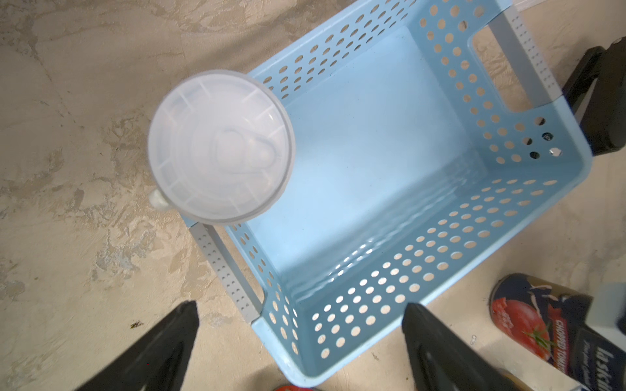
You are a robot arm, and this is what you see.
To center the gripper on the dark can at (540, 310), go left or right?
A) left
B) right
B

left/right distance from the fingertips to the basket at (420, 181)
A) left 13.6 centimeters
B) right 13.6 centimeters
B

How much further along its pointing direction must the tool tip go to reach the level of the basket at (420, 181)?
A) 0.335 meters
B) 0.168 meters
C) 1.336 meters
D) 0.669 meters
B

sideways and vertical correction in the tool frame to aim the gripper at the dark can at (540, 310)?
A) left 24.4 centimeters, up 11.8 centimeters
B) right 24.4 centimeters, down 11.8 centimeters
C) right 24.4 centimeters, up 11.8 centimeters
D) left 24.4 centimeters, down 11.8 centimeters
B

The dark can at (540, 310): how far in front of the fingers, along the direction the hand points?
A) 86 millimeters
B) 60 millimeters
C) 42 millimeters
A

